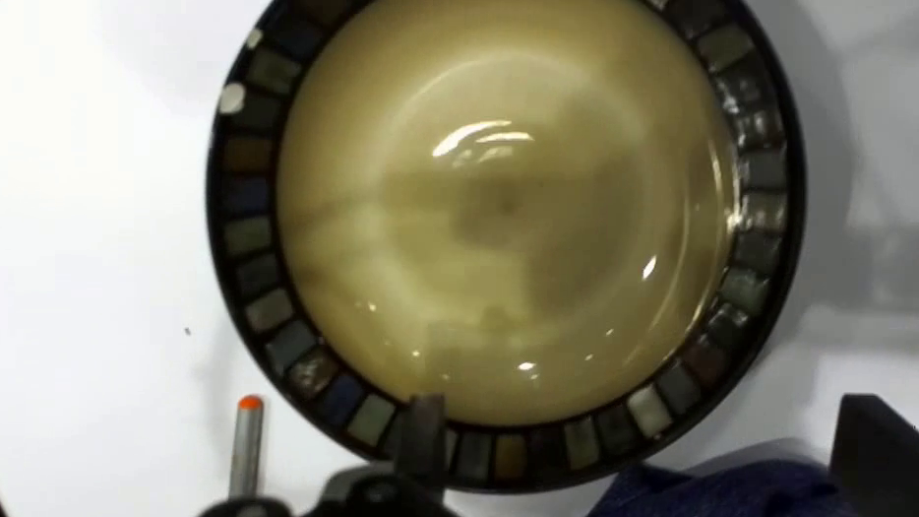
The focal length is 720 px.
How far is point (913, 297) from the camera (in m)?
0.314
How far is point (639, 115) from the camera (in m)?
0.271
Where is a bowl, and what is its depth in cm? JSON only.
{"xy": [507, 190], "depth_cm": 28.8}
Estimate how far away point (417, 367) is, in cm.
29.6
